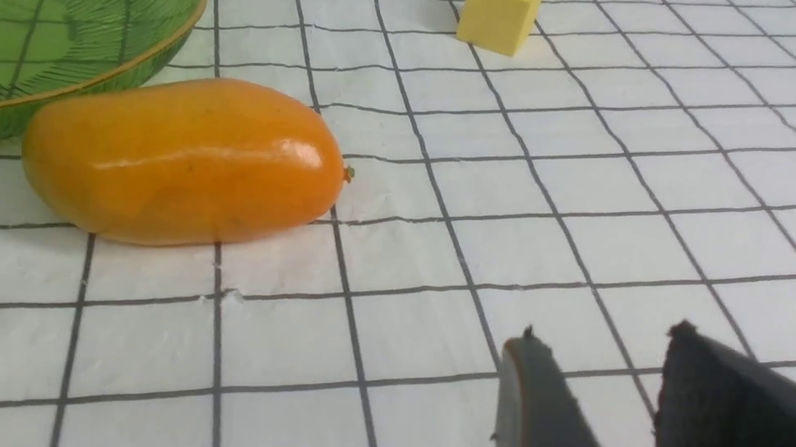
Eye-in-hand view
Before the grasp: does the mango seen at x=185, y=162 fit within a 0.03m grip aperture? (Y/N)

N.

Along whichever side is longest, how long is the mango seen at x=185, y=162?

Roughly 0.114m at its longest.

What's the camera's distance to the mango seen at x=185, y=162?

Around 0.258m.

